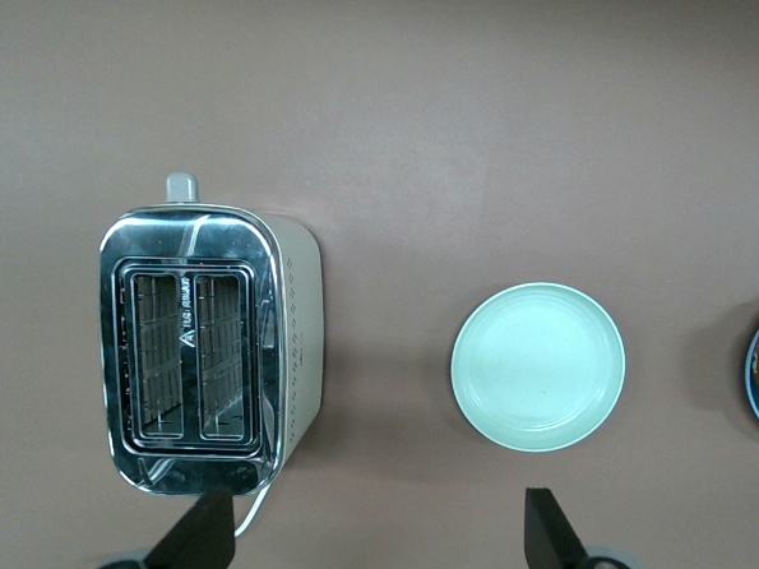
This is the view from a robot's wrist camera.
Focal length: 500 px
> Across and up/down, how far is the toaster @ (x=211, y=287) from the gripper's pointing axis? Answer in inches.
Left: 6.4 in and up: 2.4 in
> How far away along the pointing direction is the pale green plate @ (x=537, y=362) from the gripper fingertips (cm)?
Approximately 41.8 cm
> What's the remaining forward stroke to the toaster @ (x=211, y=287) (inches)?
Approximately 10.5 in
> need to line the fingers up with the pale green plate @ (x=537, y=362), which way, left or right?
Right
